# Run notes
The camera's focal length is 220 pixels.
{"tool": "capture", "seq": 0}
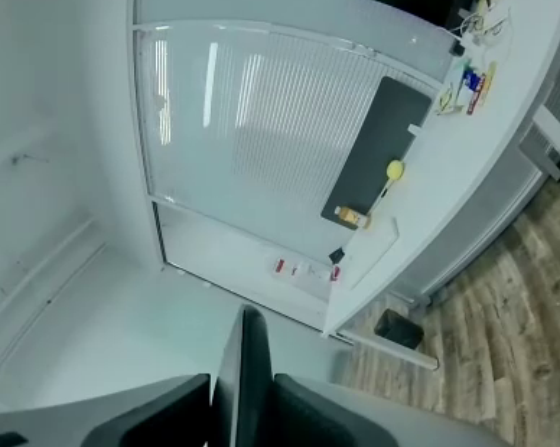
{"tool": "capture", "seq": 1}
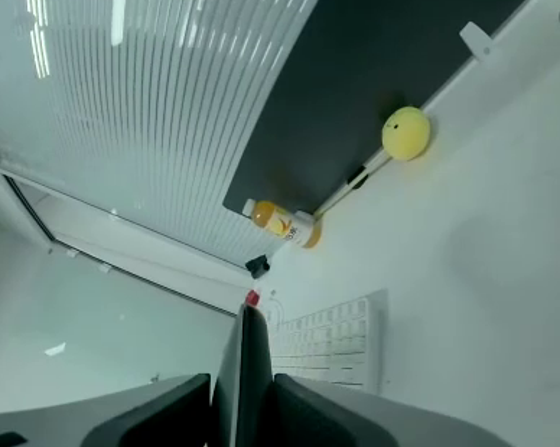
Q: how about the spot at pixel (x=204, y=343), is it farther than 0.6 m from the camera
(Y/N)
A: Y
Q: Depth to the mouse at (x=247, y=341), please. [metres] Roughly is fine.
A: It's 0.1 m away.
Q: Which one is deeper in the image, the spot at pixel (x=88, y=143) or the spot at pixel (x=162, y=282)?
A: I'd go with the spot at pixel (x=162, y=282).
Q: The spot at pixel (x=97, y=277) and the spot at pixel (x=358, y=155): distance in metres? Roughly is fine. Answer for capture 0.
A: Approximately 2.6 m.
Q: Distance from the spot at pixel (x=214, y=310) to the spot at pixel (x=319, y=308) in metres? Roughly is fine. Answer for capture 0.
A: Around 1.2 m.
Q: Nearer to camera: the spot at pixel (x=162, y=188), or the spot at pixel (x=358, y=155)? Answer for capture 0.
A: The spot at pixel (x=358, y=155) sits closer.
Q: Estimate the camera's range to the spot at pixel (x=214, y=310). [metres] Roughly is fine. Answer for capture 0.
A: 1.9 m from the camera.
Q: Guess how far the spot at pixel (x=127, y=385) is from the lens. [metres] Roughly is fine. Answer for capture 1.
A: Maybe 1.0 m.
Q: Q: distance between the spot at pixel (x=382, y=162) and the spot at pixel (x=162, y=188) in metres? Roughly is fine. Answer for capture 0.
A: 1.4 m or so.
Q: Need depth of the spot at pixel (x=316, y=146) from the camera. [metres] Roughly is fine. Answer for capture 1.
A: 0.4 m from the camera.
